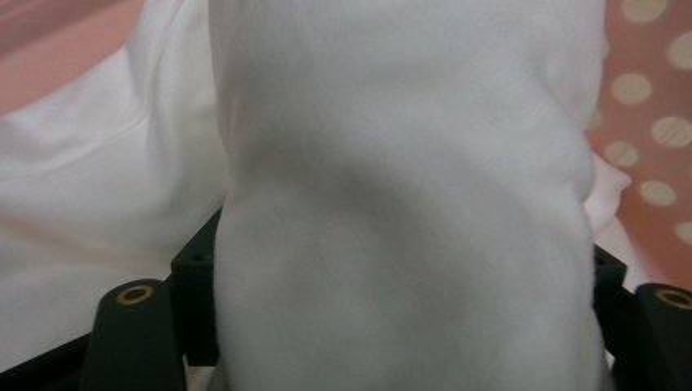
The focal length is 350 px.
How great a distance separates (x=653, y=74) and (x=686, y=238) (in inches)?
2.04

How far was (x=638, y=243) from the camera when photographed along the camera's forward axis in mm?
108

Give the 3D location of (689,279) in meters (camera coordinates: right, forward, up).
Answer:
(0.108, 0.110, -0.027)

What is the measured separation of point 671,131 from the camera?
9.1 centimetres

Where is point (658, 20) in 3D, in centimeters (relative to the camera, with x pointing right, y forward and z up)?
(7.2, 8.1, 4.0)

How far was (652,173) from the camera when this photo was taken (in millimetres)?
101

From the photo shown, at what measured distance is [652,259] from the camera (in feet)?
0.35

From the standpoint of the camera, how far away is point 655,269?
0.11m

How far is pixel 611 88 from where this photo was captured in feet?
0.32

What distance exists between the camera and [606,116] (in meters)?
0.10

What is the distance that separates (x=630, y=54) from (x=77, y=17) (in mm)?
177

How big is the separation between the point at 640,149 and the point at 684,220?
25 mm

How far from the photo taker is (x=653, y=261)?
10.8 cm

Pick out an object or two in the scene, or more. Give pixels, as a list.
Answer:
- white cloth (408, 163)
